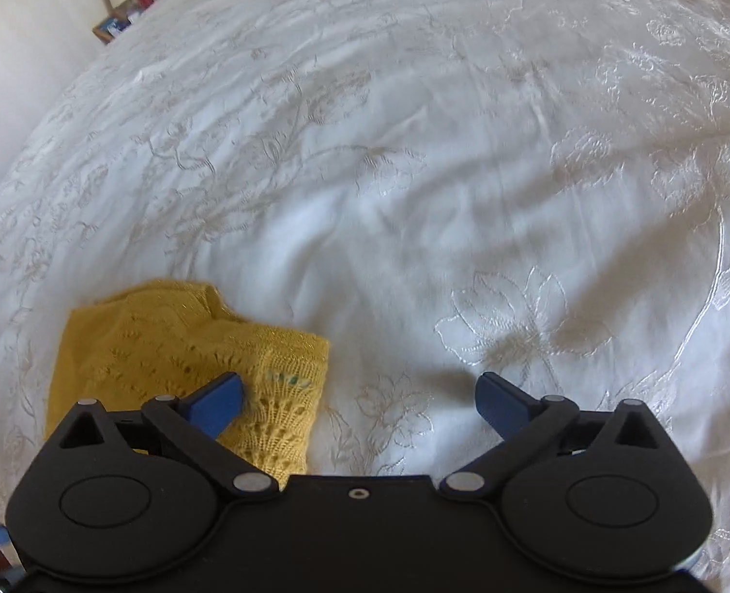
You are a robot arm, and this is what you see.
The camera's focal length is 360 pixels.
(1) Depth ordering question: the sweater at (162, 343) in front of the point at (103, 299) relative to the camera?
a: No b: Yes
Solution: b
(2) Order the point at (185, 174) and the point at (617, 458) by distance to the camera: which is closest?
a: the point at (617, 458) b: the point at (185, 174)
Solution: a
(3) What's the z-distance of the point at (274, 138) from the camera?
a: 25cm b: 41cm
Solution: a
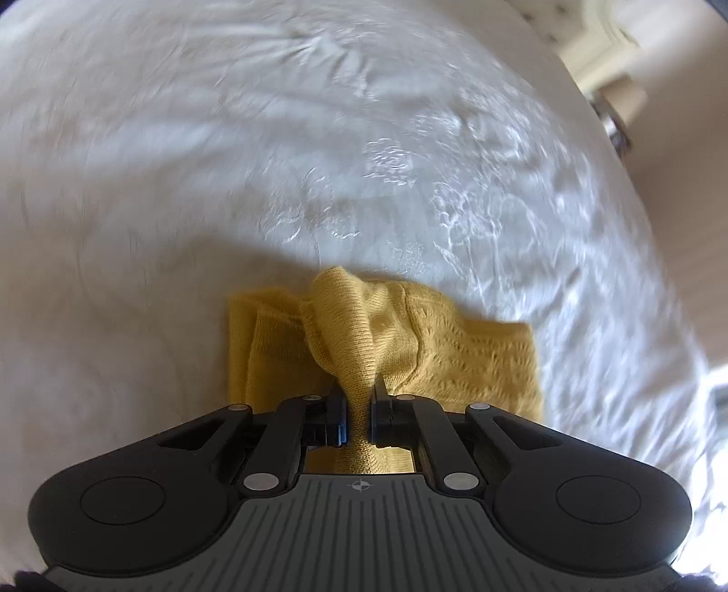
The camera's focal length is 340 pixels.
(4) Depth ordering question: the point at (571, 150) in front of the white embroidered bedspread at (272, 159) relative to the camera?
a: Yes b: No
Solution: b
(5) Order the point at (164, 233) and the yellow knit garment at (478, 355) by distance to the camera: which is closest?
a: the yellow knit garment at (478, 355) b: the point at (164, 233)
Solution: b
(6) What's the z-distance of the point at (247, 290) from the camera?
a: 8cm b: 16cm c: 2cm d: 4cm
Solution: b
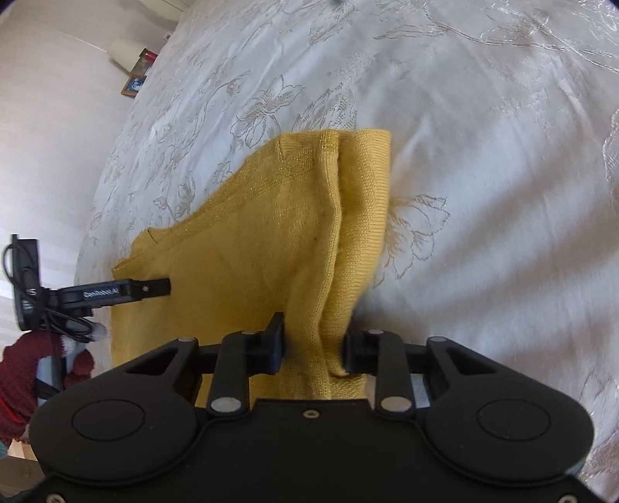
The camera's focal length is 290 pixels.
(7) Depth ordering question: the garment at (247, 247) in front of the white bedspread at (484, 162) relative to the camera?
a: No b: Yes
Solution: a
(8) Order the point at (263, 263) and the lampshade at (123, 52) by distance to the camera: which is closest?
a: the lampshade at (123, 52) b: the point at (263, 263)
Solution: b
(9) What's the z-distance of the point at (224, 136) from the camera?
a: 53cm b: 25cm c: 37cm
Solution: b
